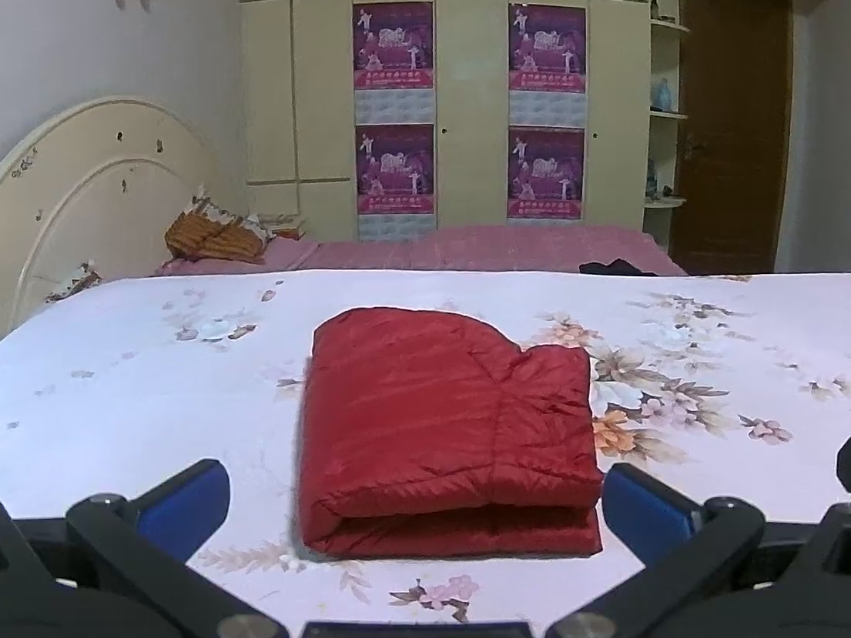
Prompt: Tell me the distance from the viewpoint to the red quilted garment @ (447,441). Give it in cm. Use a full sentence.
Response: The red quilted garment @ (447,441) has a depth from the camera of 40.8 cm.

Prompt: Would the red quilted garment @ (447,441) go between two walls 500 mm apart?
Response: yep

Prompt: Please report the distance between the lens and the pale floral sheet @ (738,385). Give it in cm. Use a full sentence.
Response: In this image, the depth of the pale floral sheet @ (738,385) is roughly 60.9 cm.

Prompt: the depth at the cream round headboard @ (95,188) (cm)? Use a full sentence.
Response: Seen from the camera, the cream round headboard @ (95,188) lies at a depth of 146.2 cm.

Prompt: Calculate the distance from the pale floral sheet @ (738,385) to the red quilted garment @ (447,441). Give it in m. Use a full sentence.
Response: The distance of the pale floral sheet @ (738,385) from the red quilted garment @ (447,441) is about 0.415 m.

